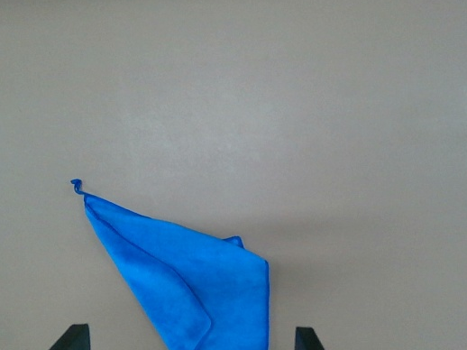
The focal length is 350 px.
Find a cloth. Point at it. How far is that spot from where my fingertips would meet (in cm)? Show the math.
Where the fingertips would meet: pixel (195, 334), depth ≈ 16.4 cm
Cloth: pixel (199, 286), depth ≈ 56.2 cm
Ahead = object depth - fingertip depth = 56.2 - 16.4 = 39.8 cm
Right of the fingertips ≈ -2.0 cm
Down from the fingertips ≈ 6.8 cm
Straight-line distance = √(ahead² + right² + down²) = √(39.8² + (-2.0)² + 6.8²) = 40.4 cm
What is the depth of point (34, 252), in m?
0.563
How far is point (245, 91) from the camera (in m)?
0.538
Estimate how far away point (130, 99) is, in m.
0.539
